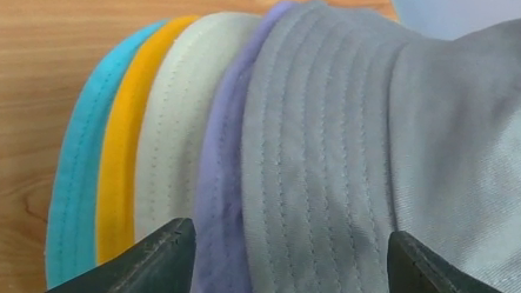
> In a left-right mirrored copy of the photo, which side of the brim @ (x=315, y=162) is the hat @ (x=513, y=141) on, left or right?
left
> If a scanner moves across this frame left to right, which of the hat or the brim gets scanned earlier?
the brim
